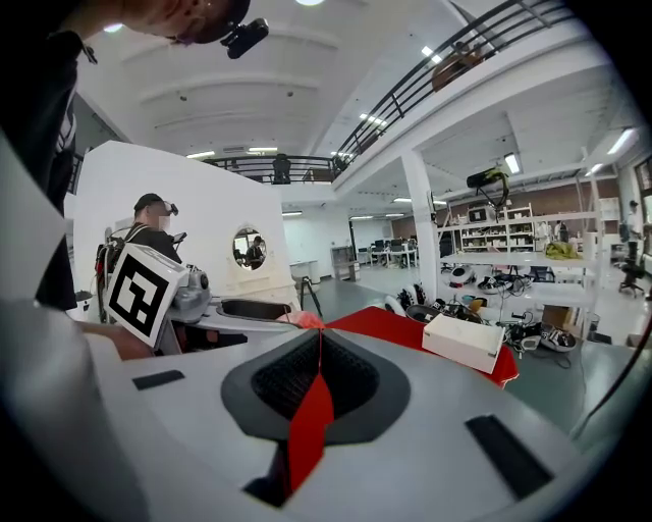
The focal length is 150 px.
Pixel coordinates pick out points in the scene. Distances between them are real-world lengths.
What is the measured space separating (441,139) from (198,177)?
11.084 ft

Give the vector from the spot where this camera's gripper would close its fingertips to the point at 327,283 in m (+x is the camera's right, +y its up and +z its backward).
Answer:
(0.085, -0.775, -4.466)

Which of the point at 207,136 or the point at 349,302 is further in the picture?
the point at 207,136

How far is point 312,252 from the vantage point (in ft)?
16.390

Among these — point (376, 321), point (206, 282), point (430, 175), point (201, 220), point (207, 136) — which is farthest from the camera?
point (207, 136)

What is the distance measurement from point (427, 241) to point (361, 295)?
177.4 centimetres

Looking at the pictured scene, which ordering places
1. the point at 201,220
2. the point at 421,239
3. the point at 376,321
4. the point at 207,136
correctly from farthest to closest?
the point at 207,136, the point at 421,239, the point at 201,220, the point at 376,321

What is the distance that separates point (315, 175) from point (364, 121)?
1938 millimetres

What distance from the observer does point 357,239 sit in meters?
6.084

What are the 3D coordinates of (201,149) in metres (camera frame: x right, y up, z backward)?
(-5.081, 4.401, -4.528)

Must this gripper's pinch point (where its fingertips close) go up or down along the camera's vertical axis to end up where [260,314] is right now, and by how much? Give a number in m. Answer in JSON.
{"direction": "down", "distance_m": 0.025}

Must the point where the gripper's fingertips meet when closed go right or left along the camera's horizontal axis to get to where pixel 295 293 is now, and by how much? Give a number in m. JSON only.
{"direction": "left", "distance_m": 0.340}

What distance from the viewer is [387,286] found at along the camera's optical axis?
12.930 feet

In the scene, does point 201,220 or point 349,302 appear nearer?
point 201,220

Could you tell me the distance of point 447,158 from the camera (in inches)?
93.91

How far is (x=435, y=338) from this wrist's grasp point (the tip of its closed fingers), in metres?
0.505

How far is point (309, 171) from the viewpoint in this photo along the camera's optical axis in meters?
4.099

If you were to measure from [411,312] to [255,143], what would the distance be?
24.830 ft

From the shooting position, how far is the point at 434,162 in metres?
2.627

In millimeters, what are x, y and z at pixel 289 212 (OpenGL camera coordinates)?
(-1065, 1331, -4516)

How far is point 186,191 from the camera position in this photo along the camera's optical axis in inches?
62.57

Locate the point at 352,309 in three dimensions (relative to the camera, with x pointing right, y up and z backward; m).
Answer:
(0.483, -0.913, -2.548)

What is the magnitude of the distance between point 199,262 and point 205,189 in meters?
0.998

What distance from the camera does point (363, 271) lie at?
6198mm

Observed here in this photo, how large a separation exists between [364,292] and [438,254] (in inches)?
72.46

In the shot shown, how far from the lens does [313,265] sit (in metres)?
4.832

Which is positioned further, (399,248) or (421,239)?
(399,248)
